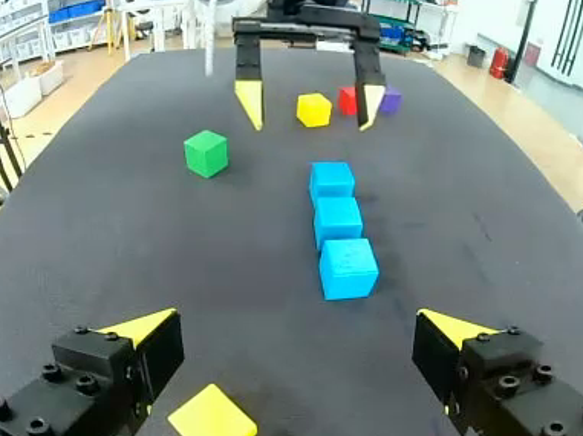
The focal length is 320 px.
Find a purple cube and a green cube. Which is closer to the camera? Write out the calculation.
Purple cube: pixel (394, 98), depth ≈ 43.4 cm
Green cube: pixel (205, 150), depth ≈ 27.6 cm
Depths: 27.6 < 43.4
Answer: green cube
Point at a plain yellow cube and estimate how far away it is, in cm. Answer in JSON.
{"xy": [315, 109], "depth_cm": 37.4}
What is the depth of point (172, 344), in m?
0.091
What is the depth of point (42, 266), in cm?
19.1
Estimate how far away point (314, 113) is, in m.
0.378
